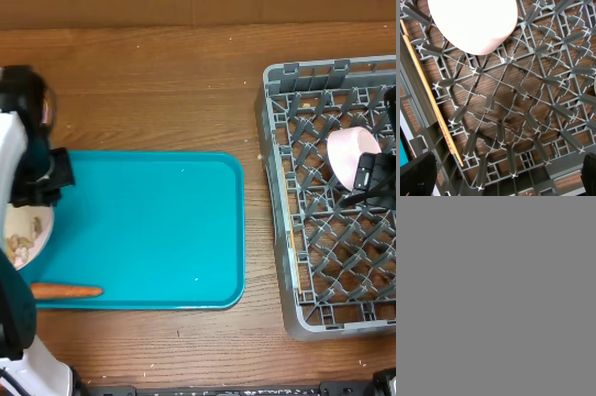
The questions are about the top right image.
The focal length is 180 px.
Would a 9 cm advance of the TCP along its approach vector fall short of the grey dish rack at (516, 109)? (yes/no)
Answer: Yes.
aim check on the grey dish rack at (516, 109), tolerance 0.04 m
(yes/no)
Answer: No.
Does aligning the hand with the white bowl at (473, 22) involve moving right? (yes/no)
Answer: No.
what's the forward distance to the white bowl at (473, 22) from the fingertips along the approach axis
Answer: Close to 14.5 cm.
